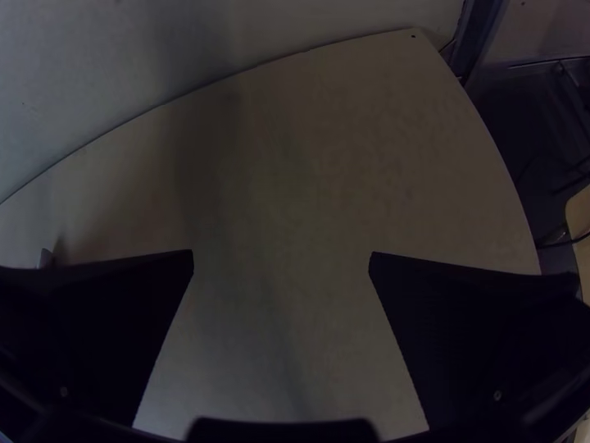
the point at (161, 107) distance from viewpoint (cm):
37.2
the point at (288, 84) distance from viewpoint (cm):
34.2
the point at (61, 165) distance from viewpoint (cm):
39.6
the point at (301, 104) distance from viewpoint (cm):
33.2
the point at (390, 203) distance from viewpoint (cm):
29.2
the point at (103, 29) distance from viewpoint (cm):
22.5
